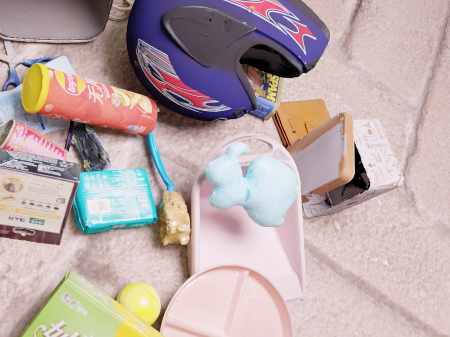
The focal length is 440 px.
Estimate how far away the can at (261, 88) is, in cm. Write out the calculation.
Edge pixels: (262, 71), (262, 119)
Physical size across the line of sight ≈ 9.7 cm
Size in pixels = 119 − 71 = 48 px
Depth = focal length × physical size / size in pixels = 440 × 9.7 / 48 = 88.9 cm
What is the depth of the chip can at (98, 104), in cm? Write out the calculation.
Edge pixels: (21, 86), (157, 113)
Physical size across the line of sight ≈ 21.7 cm
Size in pixels = √((157 − 21)² + (113 − 86)²) = 139 px
Depth = focal length × physical size / size in pixels = 440 × 21.7 / 139 = 68.7 cm
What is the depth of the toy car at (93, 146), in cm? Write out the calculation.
Edge pixels: (76, 122), (100, 170)
Physical size across the line of sight ≈ 8.7 cm
Size in pixels = √((100 − 76)² + (170 − 122)²) = 54 px
Depth = focal length × physical size / size in pixels = 440 × 8.7 / 54 = 70.9 cm
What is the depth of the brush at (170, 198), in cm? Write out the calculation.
Edge pixels: (152, 131), (166, 245)
Physical size across the line of sight ≈ 19.0 cm
Size in pixels = √((166 − 152)² + (245 − 131)²) = 115 px
Depth = focal length × physical size / size in pixels = 440 × 19.0 / 115 = 72.7 cm
